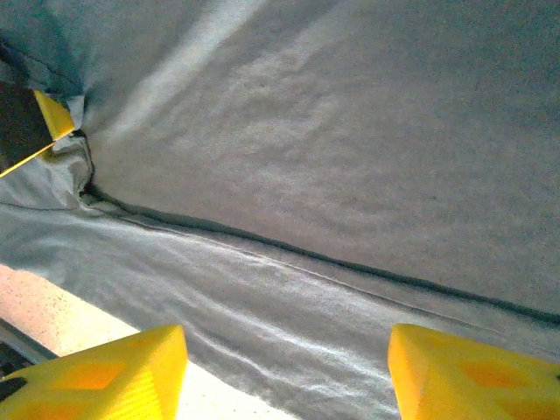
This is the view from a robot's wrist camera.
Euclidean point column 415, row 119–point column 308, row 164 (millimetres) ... 62
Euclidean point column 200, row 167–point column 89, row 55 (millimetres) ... 139
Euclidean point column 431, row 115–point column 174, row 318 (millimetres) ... 248
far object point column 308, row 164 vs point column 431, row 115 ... point column 308, row 164
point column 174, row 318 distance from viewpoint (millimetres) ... 291
